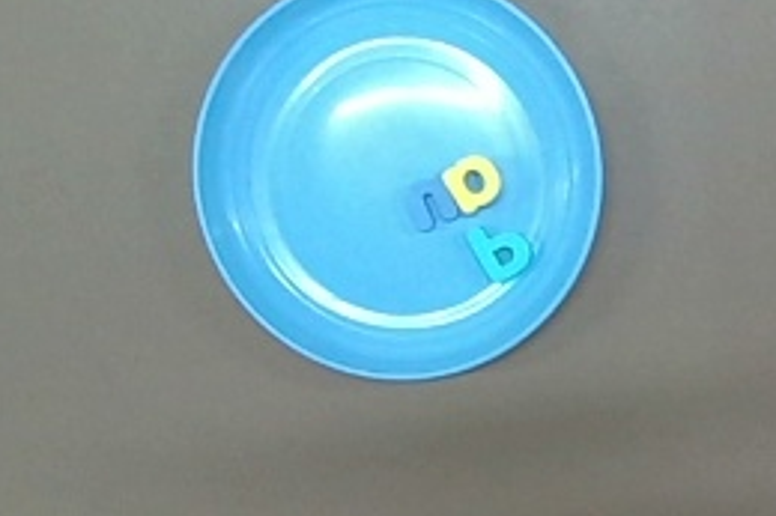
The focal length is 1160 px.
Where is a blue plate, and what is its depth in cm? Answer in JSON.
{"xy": [398, 141], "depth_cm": 57.1}
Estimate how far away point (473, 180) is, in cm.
57.5
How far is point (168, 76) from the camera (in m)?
0.565
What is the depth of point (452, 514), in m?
0.613
